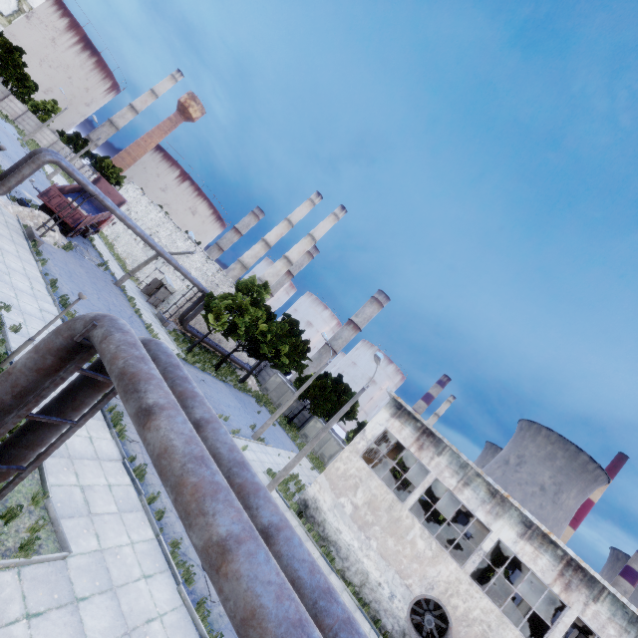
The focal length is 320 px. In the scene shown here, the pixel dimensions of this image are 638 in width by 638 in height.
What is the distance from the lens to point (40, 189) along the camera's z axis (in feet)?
113

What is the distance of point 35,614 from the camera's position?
6.15 m

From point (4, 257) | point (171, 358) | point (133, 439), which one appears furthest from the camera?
point (4, 257)

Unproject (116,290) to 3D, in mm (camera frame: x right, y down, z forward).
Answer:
(-17548, -2458, 27594)

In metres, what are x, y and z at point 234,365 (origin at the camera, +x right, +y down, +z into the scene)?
(-12.11, 6.66, 45.84)

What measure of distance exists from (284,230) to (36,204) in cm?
3977

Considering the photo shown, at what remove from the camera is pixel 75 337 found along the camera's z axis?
4.92 m

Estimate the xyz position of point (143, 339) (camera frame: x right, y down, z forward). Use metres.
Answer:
(-3.37, 0.39, 6.10)

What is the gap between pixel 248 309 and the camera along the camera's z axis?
30.1 meters

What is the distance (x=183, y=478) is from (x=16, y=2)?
15.9 feet

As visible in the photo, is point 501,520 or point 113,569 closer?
point 113,569

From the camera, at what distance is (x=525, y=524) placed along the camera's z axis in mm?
17375

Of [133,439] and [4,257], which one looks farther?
[4,257]

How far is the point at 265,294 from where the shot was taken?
30547 mm

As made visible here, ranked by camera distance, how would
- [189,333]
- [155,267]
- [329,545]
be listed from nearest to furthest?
1. [329,545]
2. [189,333]
3. [155,267]

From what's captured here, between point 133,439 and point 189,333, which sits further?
point 189,333

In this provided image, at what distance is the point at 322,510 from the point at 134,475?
521 inches

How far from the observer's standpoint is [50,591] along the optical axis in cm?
663

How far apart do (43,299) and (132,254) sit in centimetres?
2592

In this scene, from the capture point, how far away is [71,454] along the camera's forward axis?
388 inches

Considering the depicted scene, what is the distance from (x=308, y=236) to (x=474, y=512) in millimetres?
49498

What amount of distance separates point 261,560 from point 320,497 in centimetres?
1985

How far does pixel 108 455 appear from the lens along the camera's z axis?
11.1 metres
